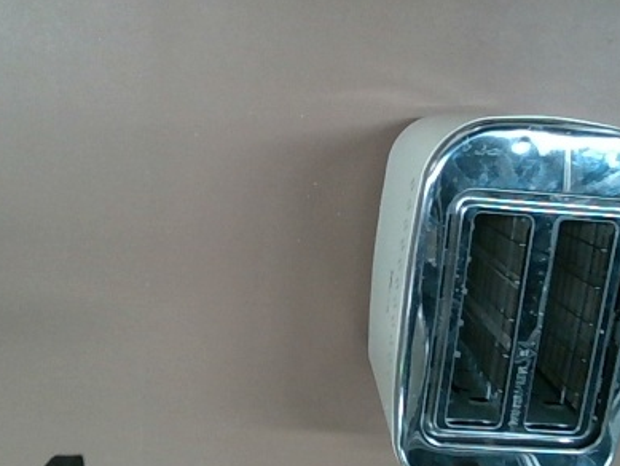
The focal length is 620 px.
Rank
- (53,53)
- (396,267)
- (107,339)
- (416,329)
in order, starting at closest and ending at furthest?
(416,329) → (396,267) → (53,53) → (107,339)

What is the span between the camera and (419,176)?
0.370m

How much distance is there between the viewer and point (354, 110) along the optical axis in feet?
1.731

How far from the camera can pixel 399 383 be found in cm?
39.1

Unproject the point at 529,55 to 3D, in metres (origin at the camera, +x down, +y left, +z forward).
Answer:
(-0.150, -0.186, 0.522)

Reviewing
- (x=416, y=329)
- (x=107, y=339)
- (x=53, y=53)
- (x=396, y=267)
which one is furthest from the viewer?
(x=107, y=339)

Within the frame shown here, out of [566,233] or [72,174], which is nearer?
[566,233]

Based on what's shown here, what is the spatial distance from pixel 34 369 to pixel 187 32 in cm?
33.5

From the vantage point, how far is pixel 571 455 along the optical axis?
1.293 feet

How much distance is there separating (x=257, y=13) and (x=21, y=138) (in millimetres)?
226

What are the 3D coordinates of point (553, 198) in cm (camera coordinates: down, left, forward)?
(-2.0, -14.3, 36.0)

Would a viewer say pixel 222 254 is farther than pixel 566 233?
Yes

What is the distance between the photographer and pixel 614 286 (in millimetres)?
376

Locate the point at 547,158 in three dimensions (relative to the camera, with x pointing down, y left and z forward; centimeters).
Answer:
(-4.3, -13.7, 35.6)

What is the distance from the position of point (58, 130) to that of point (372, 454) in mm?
413

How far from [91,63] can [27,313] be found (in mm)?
231

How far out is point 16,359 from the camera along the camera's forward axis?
566 millimetres

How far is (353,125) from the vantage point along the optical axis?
53.0 centimetres

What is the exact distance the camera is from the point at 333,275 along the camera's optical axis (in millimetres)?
556

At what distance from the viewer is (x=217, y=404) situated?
22.77 inches

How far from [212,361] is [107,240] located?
5.72 inches

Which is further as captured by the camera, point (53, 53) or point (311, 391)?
point (311, 391)

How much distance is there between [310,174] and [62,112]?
216 mm
